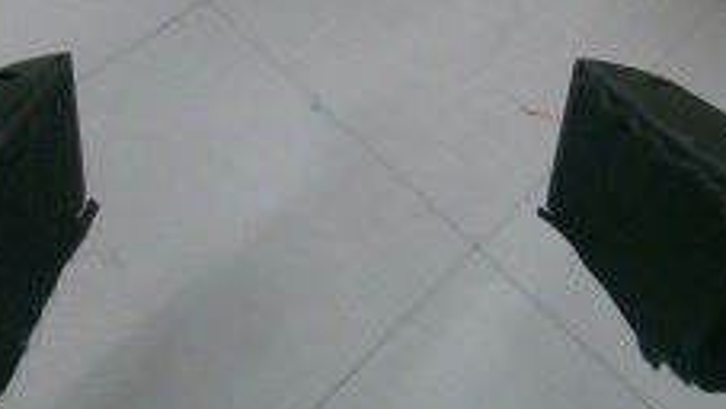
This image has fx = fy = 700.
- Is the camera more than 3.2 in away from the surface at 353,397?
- yes
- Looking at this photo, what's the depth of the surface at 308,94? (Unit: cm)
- 17.0 cm
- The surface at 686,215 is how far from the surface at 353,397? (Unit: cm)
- 7.6 cm
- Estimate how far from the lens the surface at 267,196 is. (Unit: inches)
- 6.1 in
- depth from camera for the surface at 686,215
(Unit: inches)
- 3.4 in
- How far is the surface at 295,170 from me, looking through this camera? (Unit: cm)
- 16.0 cm
